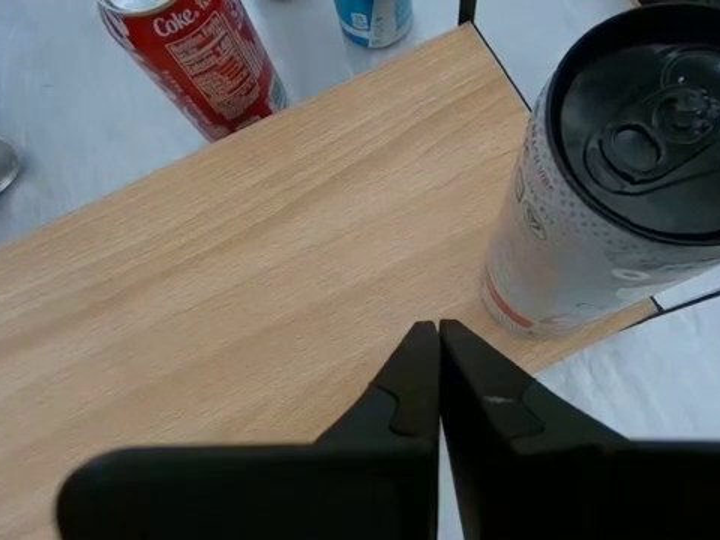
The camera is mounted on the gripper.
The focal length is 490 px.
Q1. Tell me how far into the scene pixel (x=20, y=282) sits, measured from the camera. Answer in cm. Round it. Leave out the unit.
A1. 29

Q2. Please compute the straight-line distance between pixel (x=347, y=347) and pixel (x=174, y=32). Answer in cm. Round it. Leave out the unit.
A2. 17

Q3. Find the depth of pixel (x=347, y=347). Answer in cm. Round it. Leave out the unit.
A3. 25

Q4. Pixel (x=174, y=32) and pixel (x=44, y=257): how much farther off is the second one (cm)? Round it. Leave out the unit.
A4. 6

